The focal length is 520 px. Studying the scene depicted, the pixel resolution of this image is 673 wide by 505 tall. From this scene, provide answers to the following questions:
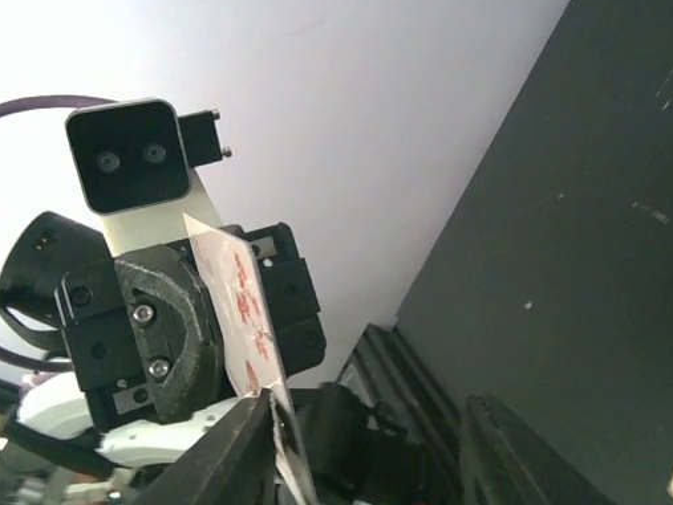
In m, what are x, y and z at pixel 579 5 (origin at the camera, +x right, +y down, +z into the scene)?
(0.301, -0.306, 0.622)

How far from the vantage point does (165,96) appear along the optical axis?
662mm

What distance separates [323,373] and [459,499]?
1.284 ft

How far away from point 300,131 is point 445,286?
0.929ft

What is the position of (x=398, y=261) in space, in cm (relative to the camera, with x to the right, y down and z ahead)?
(9.2, 1.3, 76.5)

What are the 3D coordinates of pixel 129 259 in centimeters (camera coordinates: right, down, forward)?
(-7.5, 0.2, 19.1)

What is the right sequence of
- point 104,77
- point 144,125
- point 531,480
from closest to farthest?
point 531,480, point 144,125, point 104,77

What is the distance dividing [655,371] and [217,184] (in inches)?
21.62

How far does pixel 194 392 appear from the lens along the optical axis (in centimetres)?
17.3

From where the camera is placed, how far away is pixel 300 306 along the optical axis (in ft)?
0.76

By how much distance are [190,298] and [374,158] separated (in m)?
0.60

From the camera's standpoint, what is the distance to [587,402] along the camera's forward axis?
354 millimetres

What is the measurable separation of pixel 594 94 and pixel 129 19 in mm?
543

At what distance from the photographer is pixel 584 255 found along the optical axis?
0.42 meters

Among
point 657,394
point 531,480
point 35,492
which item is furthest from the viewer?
point 35,492

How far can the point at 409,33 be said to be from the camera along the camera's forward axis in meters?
0.69

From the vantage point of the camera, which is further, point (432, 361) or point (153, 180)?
point (432, 361)

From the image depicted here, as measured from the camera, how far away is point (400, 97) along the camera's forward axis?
71.2cm

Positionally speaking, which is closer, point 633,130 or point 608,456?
point 608,456

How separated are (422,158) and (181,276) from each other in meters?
0.62

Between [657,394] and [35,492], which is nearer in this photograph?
[657,394]

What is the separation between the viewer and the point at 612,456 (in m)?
0.32

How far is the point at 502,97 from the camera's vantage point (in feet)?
2.41
